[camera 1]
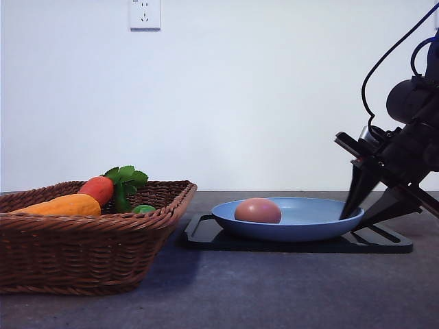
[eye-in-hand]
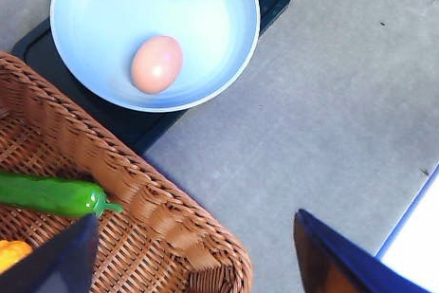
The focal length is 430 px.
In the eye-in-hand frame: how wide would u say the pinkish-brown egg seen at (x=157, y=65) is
Measured across, the pinkish-brown egg seen at (x=157, y=65) comes to 1.9 inches.
